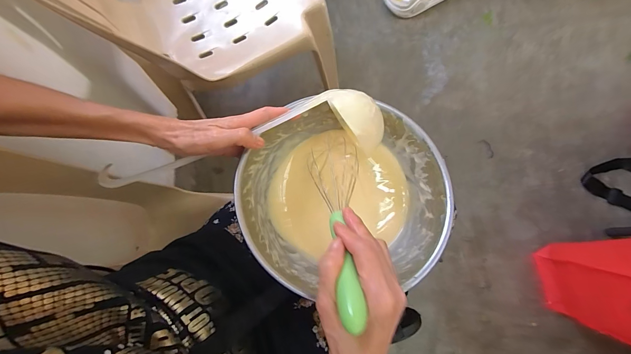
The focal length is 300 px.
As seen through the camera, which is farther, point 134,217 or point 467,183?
point 467,183

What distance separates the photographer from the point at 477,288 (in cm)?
87.6

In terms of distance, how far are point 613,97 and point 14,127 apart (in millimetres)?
1519

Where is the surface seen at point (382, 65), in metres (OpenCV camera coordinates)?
(0.235, -0.390, 1.032)

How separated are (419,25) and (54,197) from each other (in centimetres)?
115.9

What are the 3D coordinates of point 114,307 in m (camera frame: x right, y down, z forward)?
(-0.159, 0.103, 0.232)

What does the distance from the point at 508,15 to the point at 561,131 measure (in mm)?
465

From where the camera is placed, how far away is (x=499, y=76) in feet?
3.348

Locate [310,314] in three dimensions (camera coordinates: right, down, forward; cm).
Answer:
(-0.6, 17.8, 38.0)

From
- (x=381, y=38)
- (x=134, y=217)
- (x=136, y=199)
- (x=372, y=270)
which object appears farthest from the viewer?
(x=381, y=38)

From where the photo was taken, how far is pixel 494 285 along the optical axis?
0.878 m

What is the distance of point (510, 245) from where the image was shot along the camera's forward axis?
915mm

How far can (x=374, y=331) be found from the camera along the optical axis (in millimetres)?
220

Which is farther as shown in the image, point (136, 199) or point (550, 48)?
point (550, 48)

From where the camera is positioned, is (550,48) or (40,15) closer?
(40,15)

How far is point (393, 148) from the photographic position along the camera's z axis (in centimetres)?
42.0

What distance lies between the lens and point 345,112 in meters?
0.313

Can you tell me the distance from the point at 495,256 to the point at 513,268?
0.065 metres

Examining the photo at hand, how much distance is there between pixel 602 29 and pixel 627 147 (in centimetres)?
46.0

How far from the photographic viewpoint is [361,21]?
3.517 feet

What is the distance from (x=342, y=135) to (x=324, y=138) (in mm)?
25

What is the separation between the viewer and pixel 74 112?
0.978 ft

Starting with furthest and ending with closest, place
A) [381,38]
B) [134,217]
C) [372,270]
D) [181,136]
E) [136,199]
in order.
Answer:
[381,38] → [134,217] → [136,199] → [181,136] → [372,270]
